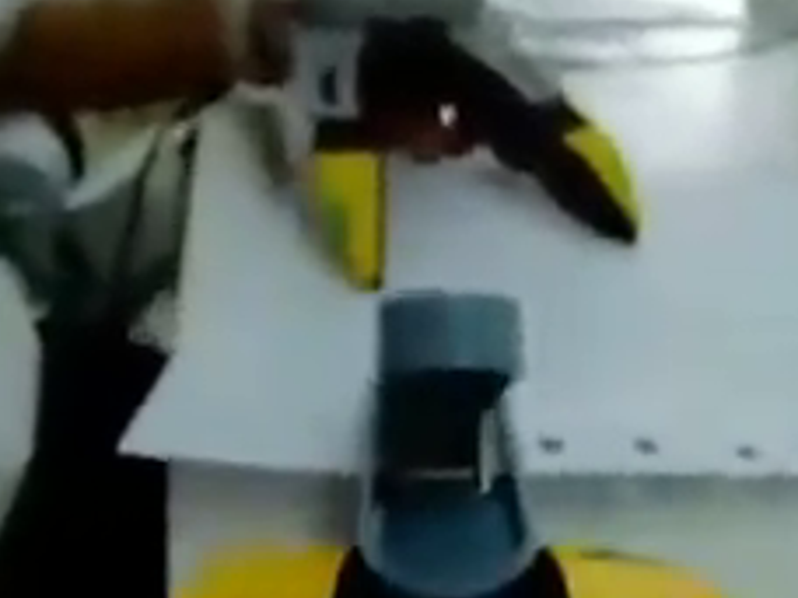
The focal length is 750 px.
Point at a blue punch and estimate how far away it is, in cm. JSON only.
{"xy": [449, 550], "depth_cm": 10.7}
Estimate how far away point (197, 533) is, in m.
0.133
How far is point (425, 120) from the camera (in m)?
0.330
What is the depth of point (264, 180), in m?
0.312
